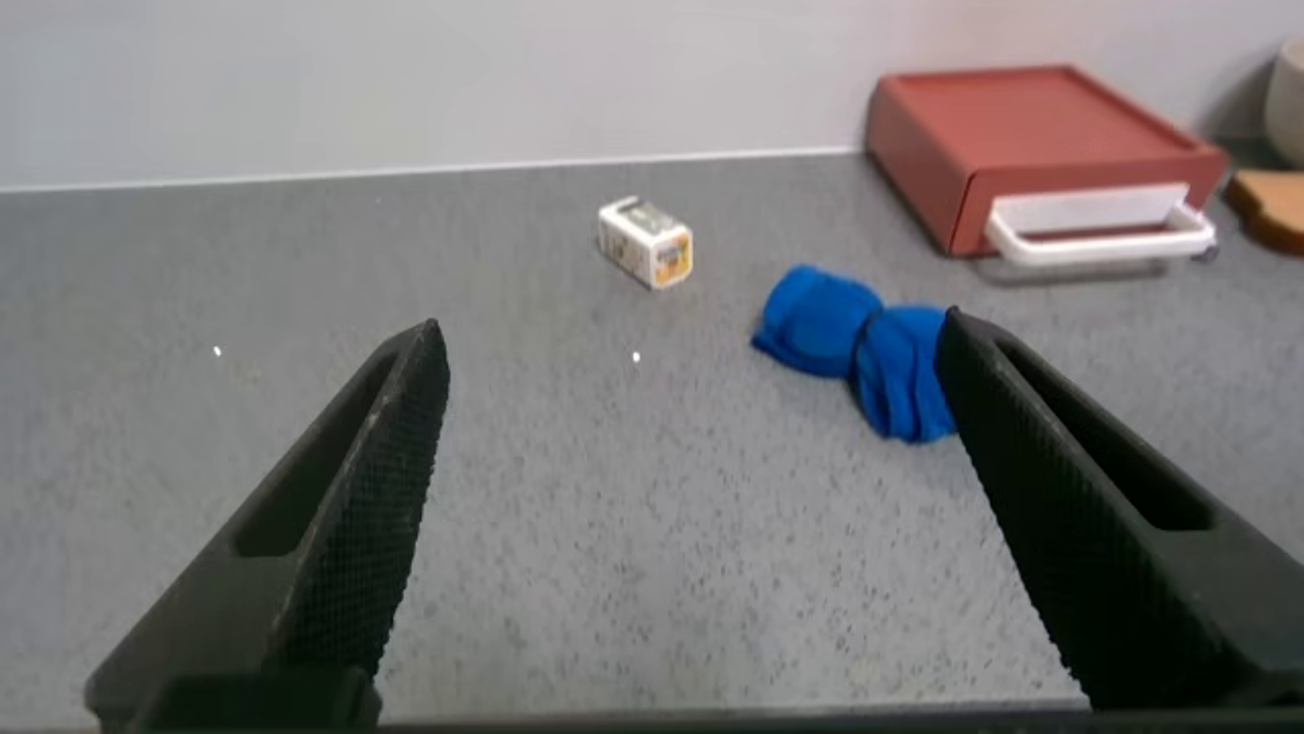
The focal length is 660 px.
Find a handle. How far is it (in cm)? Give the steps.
Pixel: (1137, 204)
Edge pixels: (987, 234), (1206, 218)
Size in the image = sqrt((1206 - 987)^2 + (234 - 218)^2) = 220 px
Real size: about 15.8 cm
Distance = focal length * real size / size in the image = 660 * 15.8 / 220 = 47.4 cm
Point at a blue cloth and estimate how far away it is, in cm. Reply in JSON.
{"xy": [830, 333], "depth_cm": 41.9}
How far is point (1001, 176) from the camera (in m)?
0.49
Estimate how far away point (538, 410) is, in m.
0.43
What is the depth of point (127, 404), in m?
0.46
